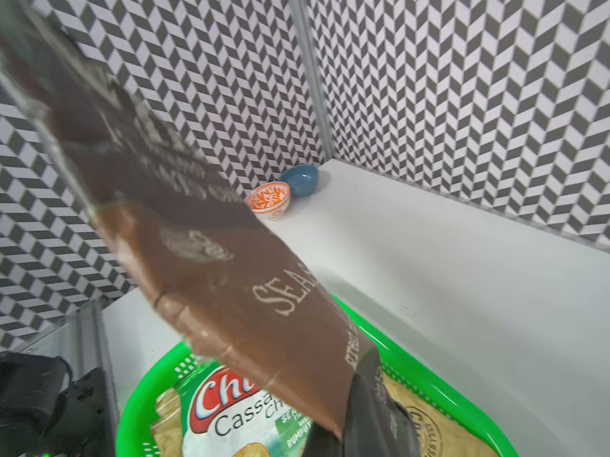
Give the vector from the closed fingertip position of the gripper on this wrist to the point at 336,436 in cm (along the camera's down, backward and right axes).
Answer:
(-0.4, 3.0, -0.1)

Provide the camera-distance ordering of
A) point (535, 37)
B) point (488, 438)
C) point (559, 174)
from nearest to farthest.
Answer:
point (488, 438), point (535, 37), point (559, 174)

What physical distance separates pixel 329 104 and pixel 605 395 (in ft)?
2.513

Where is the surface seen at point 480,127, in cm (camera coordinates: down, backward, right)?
(-17.2, -44.7, 32.3)

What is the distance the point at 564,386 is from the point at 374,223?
37.5 centimetres

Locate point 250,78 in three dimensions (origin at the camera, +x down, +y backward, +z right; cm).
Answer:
(-34.3, -65.5, -12.9)

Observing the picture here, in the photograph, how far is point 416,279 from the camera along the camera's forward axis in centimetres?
42.7

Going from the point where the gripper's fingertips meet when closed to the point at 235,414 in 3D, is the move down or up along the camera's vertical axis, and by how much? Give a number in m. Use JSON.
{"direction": "down", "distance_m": 0.134}

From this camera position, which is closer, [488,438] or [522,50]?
[488,438]

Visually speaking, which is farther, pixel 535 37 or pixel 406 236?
pixel 406 236

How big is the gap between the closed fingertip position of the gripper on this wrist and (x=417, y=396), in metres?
0.201

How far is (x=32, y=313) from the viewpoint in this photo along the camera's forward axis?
0.569 m

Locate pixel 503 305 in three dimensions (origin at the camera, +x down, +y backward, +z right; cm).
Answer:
(10.8, -35.4, 29.8)

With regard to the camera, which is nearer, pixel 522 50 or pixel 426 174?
pixel 522 50

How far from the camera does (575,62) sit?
1.029 ft

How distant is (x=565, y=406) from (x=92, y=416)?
618mm

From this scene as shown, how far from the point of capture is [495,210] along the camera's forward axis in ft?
1.611

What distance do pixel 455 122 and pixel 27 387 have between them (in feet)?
2.401

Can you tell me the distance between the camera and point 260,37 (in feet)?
2.078

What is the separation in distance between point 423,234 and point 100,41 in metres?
0.678

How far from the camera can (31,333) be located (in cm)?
57.8

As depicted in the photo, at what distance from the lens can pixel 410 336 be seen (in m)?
0.360

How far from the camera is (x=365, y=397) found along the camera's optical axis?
2.76 inches

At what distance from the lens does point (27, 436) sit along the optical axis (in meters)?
0.315

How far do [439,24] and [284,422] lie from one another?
58.8 centimetres

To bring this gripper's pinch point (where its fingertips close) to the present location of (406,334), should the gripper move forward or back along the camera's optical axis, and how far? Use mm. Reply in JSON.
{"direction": "forward", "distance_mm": 271}

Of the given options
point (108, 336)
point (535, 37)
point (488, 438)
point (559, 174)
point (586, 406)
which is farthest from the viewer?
point (108, 336)
